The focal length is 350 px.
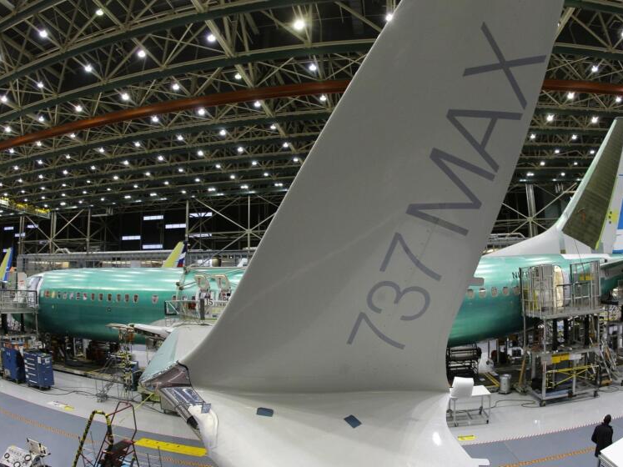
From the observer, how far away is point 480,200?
204cm

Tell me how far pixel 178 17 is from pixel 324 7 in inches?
235

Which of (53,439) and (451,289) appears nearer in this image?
(451,289)

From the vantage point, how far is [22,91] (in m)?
17.5

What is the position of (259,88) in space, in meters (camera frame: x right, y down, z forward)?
(-2.43, -6.84, 16.63)

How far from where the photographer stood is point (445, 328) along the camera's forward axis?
2.39 metres

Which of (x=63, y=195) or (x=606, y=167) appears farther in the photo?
(x=63, y=195)

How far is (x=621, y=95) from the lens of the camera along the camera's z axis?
1666 centimetres

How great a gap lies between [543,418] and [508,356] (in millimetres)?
6144

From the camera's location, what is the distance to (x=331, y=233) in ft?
7.03

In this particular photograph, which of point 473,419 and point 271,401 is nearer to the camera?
point 271,401

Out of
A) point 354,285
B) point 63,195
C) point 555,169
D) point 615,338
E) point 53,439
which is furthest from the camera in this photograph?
point 63,195

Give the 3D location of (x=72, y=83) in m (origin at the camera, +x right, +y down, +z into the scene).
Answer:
(-11.66, -7.33, 17.51)

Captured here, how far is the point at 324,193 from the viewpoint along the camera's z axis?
205cm

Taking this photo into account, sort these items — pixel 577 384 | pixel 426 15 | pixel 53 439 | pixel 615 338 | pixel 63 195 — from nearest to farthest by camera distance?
pixel 426 15 < pixel 53 439 < pixel 577 384 < pixel 615 338 < pixel 63 195

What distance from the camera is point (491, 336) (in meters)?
12.6

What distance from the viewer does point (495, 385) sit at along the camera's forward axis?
40.6 ft

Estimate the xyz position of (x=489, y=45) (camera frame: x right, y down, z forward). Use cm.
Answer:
(92, -98, 179)

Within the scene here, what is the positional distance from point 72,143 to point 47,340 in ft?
47.4

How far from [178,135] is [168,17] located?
32.2 feet

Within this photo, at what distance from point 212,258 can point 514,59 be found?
37.8 meters

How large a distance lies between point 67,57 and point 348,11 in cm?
1076

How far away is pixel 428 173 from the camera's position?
201 cm
